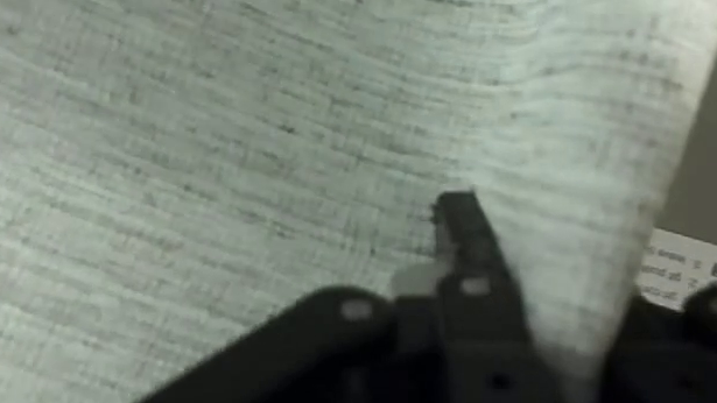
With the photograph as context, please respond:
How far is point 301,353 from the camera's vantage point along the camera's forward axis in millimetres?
111

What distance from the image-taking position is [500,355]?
0.105 meters

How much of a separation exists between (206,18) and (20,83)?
0.041 meters

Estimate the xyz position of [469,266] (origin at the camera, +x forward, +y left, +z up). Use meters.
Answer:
(0.137, -0.017, -0.010)

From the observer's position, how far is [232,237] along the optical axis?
184 mm

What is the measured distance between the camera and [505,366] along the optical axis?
0.337ft

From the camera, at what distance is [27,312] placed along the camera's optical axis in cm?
17.7

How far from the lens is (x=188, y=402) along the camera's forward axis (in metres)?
0.102

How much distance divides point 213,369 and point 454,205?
6.7 centimetres

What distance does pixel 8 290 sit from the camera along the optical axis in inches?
6.93

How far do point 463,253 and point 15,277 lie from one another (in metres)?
0.095

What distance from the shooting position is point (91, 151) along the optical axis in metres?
0.178

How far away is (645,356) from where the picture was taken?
106mm

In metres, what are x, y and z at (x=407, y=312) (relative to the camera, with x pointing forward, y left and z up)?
(0.130, -0.007, -0.017)

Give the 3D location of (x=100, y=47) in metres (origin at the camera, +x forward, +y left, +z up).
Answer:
(0.178, 0.055, 0.033)
